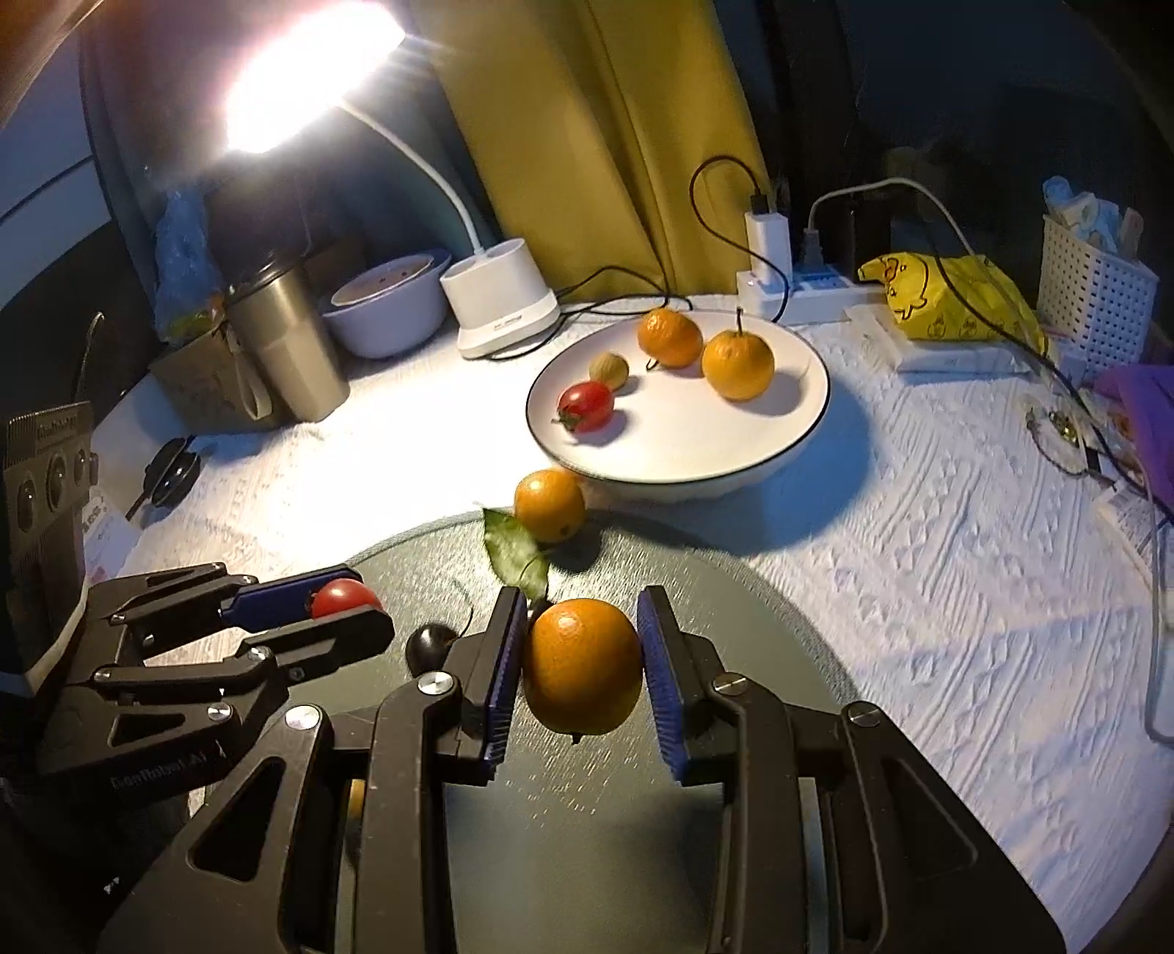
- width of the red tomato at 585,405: 1.3 inches.
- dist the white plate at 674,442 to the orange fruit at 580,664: 6.7 inches.
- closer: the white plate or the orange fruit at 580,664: The orange fruit.
